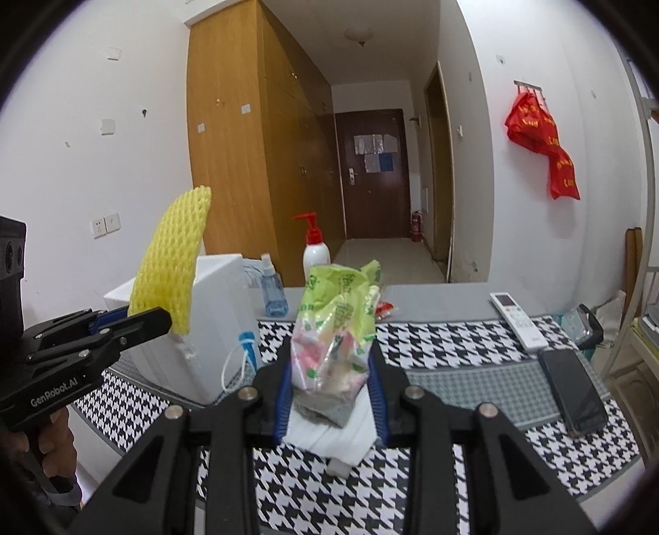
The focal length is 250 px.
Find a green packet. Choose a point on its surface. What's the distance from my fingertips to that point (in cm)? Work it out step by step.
Where the fingertips would meet: at (331, 349), depth ≈ 12.9 cm
Green packet: at (342, 296), depth ≈ 12.5 cm
Forward = object depth - fingertip depth = 12.5 - 12.9 = -0.4 cm
Right of the fingertips ≈ 0.5 cm
Down from the fingertips ≈ -2.9 cm
Total distance = sqrt(forward^2 + right^2 + down^2) = sqrt((-0.4)^2 + 0.5^2 + (-2.9)^2) = 3.0 cm
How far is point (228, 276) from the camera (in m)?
0.338
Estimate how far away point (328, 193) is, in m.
2.911
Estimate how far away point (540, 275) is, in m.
1.123
